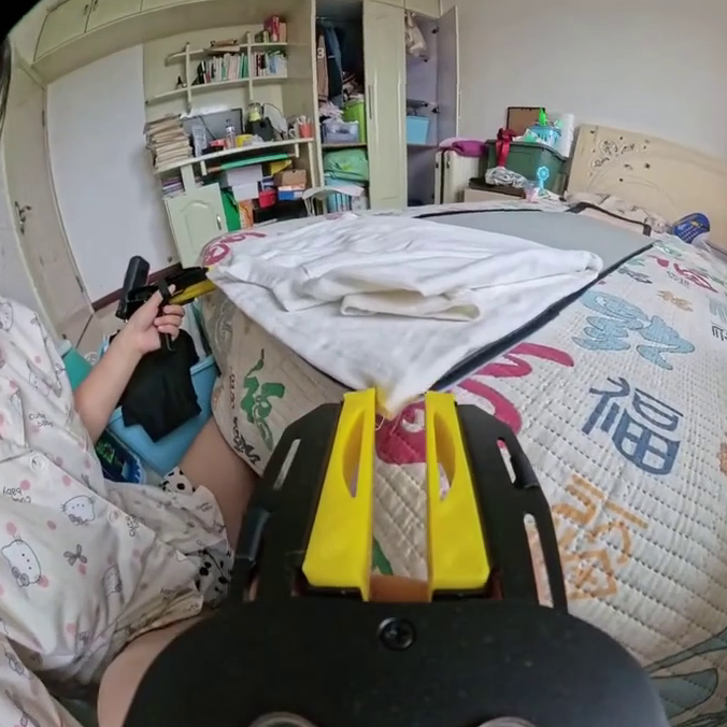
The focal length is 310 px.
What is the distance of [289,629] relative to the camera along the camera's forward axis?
41 mm

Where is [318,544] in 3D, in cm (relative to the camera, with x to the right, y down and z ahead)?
(-1.1, 4.1, 6.3)

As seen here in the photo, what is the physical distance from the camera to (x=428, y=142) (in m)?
3.523

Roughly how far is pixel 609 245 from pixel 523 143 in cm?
229.2

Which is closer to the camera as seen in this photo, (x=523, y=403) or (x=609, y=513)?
(x=609, y=513)

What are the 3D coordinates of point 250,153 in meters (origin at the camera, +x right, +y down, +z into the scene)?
(-1.285, -2.301, 2.852)

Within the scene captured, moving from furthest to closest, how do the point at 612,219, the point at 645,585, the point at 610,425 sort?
the point at 612,219 > the point at 610,425 > the point at 645,585

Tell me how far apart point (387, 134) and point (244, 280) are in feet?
12.142

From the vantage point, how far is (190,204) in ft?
8.637

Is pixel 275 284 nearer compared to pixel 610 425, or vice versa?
pixel 610 425

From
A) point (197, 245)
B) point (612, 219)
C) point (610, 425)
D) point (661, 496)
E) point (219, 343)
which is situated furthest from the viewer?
point (197, 245)

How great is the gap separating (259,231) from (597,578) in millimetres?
1235

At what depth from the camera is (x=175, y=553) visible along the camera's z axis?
0.417m

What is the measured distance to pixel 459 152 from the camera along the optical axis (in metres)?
2.752

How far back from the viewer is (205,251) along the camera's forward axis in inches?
38.82

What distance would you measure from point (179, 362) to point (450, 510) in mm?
1013

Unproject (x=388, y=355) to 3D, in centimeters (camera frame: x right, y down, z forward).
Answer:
(2.4, -0.8, 29.1)

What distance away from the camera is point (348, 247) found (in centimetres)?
60.1

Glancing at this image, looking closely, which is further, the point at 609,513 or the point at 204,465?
the point at 204,465

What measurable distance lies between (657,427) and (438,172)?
12.182ft

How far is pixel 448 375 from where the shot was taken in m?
0.295

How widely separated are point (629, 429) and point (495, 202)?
1.972 meters

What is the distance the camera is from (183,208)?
2.611 m
